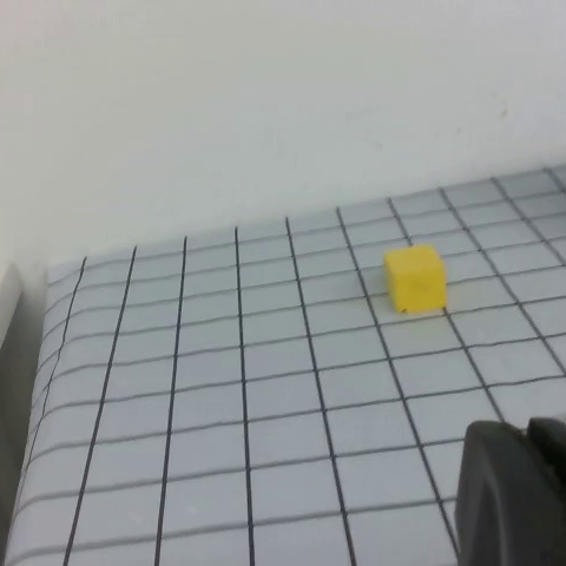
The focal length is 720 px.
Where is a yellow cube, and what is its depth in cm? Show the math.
Position in the image: (415, 277)
Edges: (411, 245), (422, 312)
Apparent span = √((422 - 411)² + (312 - 245)²) = 68 px
Actual span ≈ 4.8 cm
Distance from the camera = focal length × actual span / apparent span = 720 × 4.8 / 68 = 50.8 cm
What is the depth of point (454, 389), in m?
0.436
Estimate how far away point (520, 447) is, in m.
0.102
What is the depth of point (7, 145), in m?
0.629
